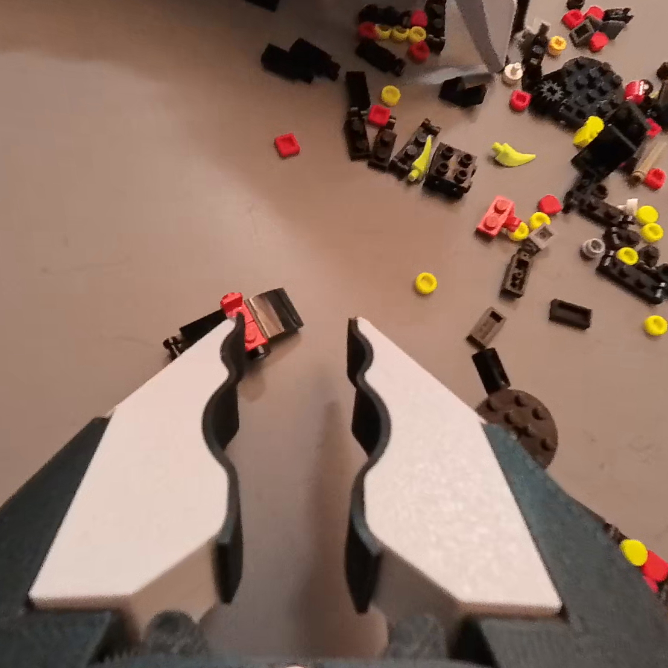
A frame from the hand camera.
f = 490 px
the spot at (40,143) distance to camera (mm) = 179
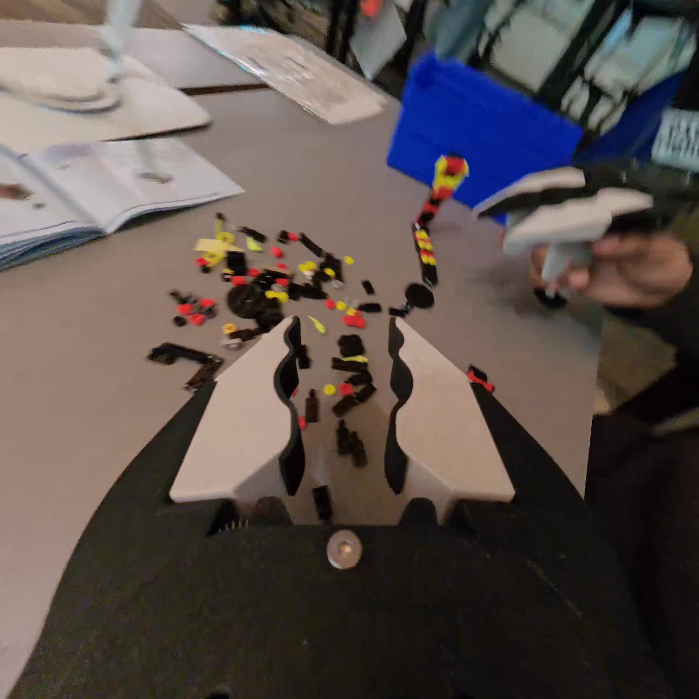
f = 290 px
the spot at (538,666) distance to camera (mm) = 39
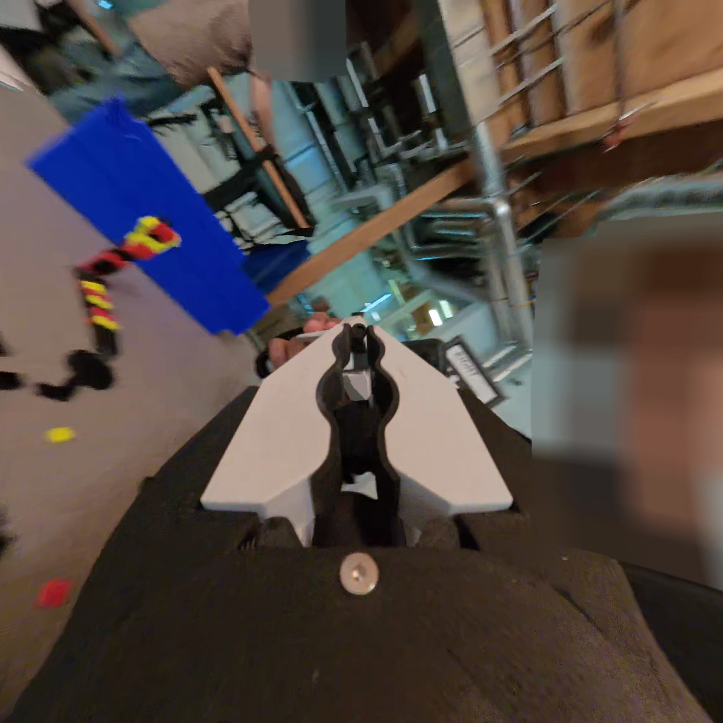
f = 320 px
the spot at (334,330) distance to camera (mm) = 125
